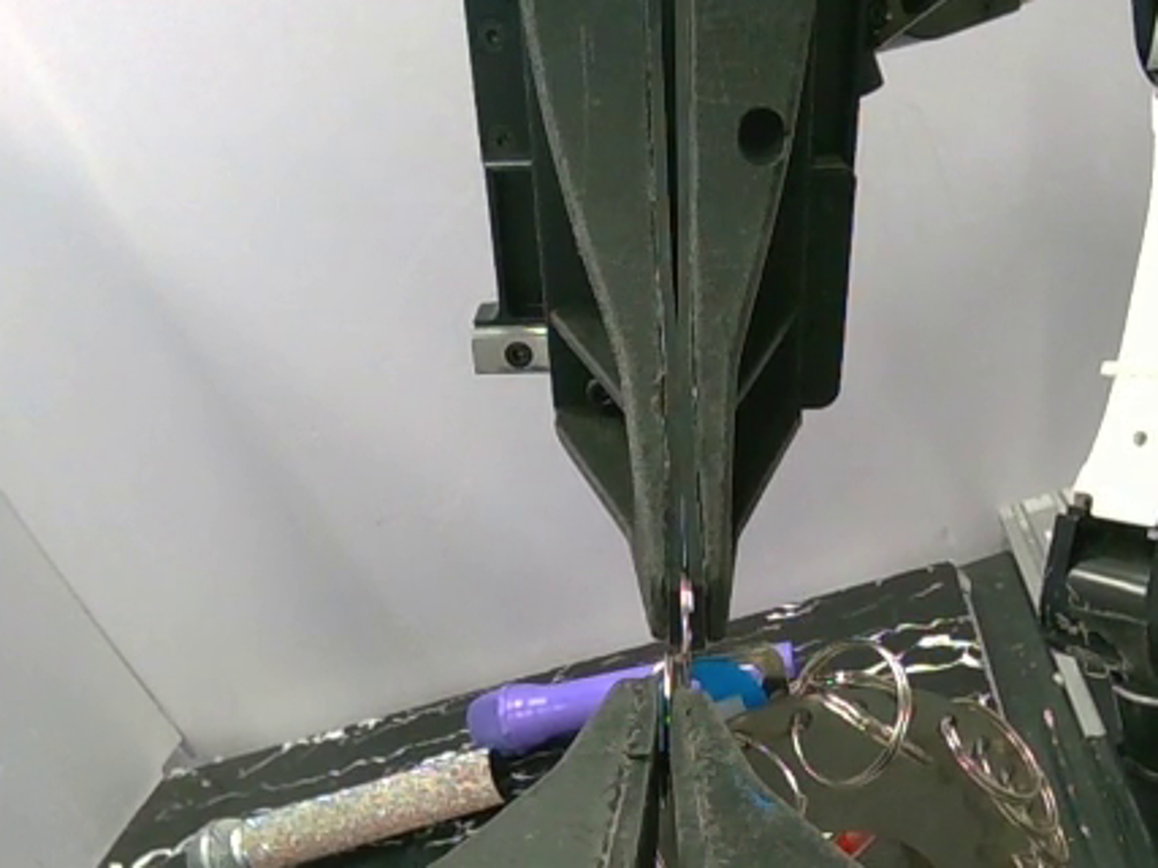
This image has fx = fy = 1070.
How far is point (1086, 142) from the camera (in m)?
0.65
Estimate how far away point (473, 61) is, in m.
0.19
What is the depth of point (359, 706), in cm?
92.2
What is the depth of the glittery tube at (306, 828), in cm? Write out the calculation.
True size ~ 21.8 cm
Edge pixels: (190, 863), (489, 775)
Size in pixels = sqrt((489 - 190)**2 + (863 - 775)**2) = 312 px
Depth = focal length * true size / size in pixels = 1070 * 21.8 / 312 = 74.8 cm
